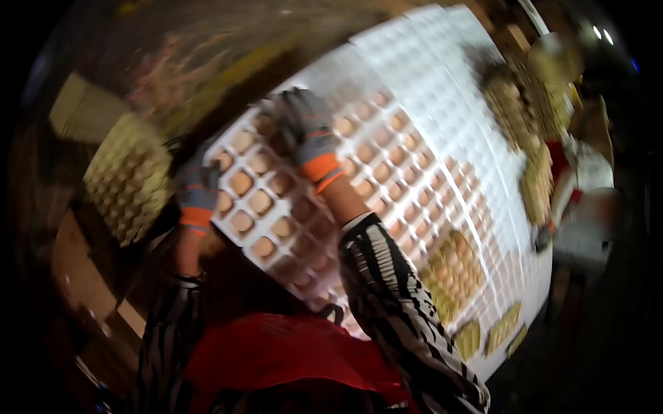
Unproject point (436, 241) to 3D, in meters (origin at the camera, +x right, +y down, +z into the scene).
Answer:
(0.288, 0.098, 0.543)

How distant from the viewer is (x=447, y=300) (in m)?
0.55

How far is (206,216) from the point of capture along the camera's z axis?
12.82 inches

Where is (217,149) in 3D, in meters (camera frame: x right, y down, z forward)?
(-0.216, -0.107, 0.357)

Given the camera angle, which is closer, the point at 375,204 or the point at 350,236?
the point at 350,236

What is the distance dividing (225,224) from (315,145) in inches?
9.38

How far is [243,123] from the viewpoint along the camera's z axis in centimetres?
37.5

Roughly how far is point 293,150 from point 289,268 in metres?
0.26

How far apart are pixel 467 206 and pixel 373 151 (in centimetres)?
36.7

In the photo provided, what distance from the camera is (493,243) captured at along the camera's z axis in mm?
641

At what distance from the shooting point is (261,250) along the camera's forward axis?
453 mm

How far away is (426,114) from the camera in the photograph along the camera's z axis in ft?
1.61

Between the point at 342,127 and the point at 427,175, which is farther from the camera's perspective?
the point at 427,175

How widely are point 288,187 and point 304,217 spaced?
0.234ft

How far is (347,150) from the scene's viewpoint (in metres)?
0.44

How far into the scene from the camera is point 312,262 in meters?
0.47

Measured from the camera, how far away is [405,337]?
212 mm

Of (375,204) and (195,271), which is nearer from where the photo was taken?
(195,271)

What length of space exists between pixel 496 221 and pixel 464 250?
269mm

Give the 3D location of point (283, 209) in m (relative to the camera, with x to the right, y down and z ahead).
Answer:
(-0.095, 0.004, 0.419)

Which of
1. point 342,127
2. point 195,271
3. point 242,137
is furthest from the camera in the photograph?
point 342,127

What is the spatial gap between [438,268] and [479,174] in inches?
13.09

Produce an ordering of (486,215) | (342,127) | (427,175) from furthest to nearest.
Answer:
(486,215) → (427,175) → (342,127)
